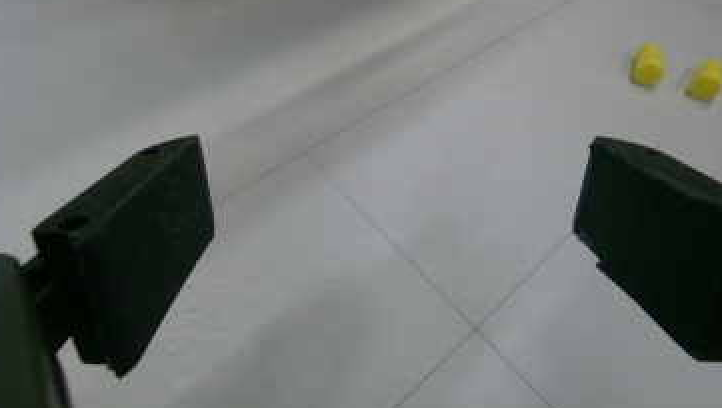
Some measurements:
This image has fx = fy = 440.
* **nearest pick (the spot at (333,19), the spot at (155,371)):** The spot at (155,371)
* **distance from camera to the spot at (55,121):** 174 millimeters
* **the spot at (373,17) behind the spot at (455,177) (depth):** 56 millimeters
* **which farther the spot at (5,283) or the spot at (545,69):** The spot at (545,69)
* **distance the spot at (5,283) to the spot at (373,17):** 210 millimeters
